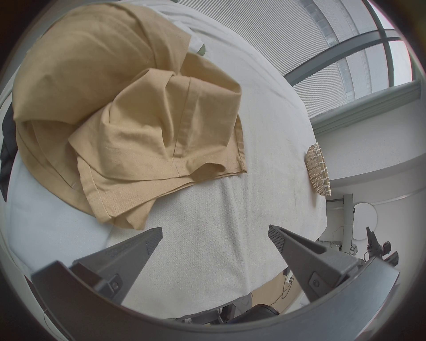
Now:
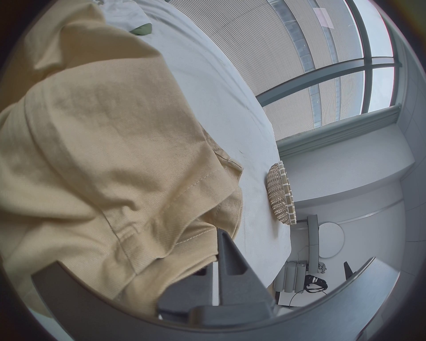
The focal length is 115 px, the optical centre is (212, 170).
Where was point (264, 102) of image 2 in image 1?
[293, 81]
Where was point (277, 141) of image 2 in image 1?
[312, 119]
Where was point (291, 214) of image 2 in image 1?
[326, 186]
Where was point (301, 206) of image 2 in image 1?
[338, 184]
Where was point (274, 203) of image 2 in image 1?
[313, 178]
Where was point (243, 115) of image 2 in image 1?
[283, 106]
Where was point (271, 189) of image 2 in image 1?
[310, 167]
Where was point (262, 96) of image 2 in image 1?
[291, 75]
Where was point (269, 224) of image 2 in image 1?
[310, 195]
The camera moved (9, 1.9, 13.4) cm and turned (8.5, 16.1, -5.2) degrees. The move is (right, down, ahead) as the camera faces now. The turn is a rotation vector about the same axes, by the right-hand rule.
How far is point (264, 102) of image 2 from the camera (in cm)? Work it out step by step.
Same point in image 1: (293, 81)
Lens distortion: too large to triangulate
Estimated depth ≈ 109.4 cm
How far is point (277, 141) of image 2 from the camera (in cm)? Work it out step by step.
Same point in image 1: (312, 119)
Lens distortion: too large to triangulate
Estimated depth ≈ 155.4 cm
